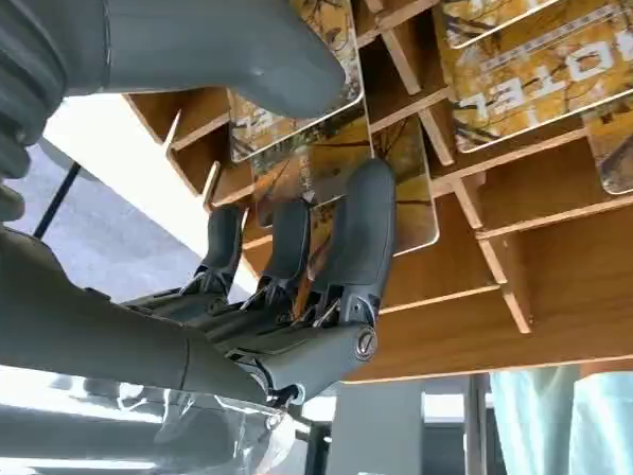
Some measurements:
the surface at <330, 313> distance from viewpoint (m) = 0.13
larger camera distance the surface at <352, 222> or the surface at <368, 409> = surface at <368, 409>
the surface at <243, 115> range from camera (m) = 0.16
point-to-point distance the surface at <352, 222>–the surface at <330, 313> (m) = 0.03
